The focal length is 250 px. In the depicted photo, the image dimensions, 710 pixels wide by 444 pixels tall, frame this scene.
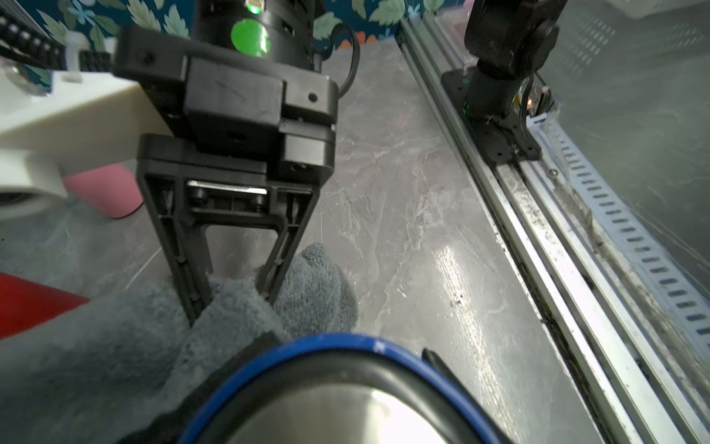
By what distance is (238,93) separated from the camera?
73 mm

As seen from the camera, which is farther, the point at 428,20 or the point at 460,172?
the point at 428,20

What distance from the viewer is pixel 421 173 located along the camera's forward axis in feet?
1.120

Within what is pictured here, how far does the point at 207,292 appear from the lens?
0.098 meters

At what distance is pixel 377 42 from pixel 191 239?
1.900ft

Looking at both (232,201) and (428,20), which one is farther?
(428,20)

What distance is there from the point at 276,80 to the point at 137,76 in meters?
0.038

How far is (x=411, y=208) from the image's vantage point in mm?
318

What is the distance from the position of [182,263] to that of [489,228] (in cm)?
30.5

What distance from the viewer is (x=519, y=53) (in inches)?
9.97

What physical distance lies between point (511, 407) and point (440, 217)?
7.20 inches

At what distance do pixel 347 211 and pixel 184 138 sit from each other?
0.246m

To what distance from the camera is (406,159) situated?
1.169ft

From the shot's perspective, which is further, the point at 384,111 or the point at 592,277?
the point at 384,111

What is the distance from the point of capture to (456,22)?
474 mm

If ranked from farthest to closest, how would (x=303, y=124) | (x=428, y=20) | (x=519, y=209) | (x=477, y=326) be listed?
(x=428, y=20)
(x=519, y=209)
(x=477, y=326)
(x=303, y=124)

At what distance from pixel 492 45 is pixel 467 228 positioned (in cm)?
18.5

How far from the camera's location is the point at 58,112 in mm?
86

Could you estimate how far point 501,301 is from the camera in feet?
0.832

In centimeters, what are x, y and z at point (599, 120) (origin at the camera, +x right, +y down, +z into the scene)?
(36.0, -13.5, 34.6)

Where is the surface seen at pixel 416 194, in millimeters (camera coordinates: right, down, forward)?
(97, -36, 326)

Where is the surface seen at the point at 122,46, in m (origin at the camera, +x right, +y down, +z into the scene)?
(-0.060, -0.045, 0.068)

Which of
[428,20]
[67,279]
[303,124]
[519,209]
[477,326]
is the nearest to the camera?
[303,124]
